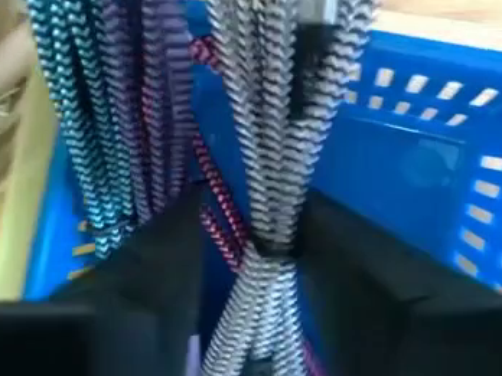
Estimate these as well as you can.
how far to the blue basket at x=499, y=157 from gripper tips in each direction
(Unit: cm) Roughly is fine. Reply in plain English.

Looks like 7 cm to the right, 0 cm up and 2 cm forward.

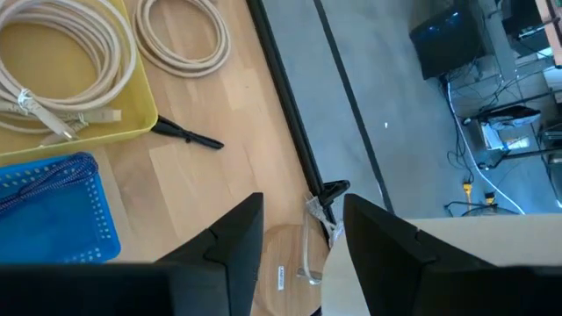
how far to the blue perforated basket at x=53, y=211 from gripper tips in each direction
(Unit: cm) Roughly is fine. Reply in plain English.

Looks like 26 cm to the left, 11 cm down and 17 cm forward.

